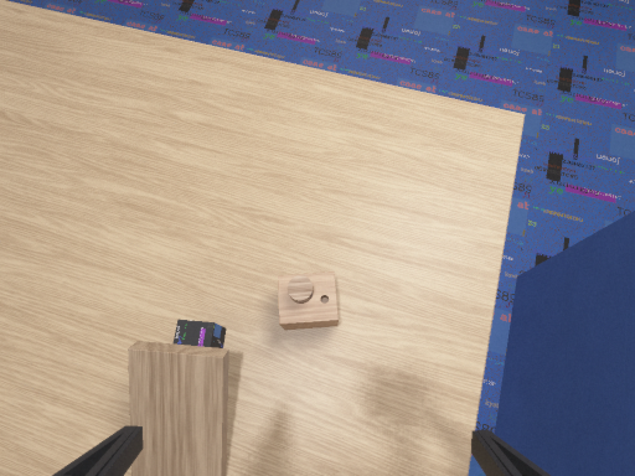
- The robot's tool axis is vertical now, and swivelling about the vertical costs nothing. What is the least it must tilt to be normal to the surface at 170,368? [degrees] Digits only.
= 30
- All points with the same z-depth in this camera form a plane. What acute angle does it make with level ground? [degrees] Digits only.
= 20
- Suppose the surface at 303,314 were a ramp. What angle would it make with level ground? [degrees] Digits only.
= 0
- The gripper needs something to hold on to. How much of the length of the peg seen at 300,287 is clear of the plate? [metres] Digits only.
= 0.02
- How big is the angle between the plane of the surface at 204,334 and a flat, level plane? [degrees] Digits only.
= 0
